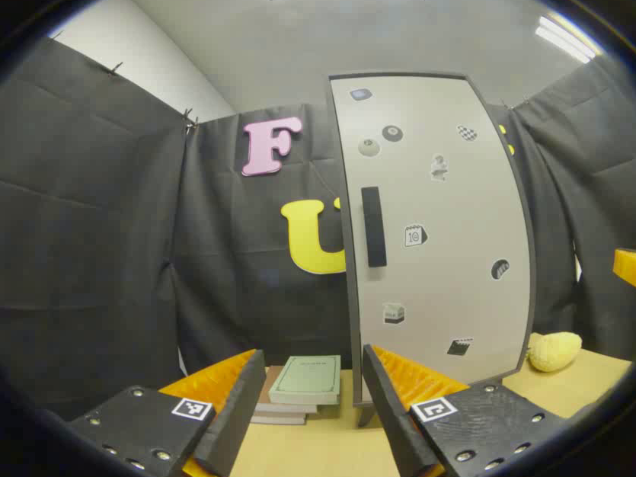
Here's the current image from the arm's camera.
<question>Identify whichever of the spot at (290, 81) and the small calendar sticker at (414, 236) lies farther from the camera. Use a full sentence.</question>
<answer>Of the spot at (290, 81) and the small calendar sticker at (414, 236), the more remote from the camera is the spot at (290, 81).</answer>
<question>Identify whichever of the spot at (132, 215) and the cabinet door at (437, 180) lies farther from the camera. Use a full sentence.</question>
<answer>Of the spot at (132, 215) and the cabinet door at (437, 180), the more remote from the camera is the spot at (132, 215).</answer>
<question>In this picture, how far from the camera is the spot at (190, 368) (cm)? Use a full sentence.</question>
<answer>The range from the camera to the spot at (190, 368) is 92.3 cm.</answer>
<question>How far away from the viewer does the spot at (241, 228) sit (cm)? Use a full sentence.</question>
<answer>The spot at (241, 228) is at a depth of 100.1 cm.</answer>
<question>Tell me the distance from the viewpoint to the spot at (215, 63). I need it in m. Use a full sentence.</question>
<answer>From the viewpoint of this photo, the spot at (215, 63) is 1.711 m away.</answer>
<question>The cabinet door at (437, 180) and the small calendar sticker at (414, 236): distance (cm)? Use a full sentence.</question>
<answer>A string stretched from the cabinet door at (437, 180) to the small calendar sticker at (414, 236) would measure 13.6 cm.</answer>
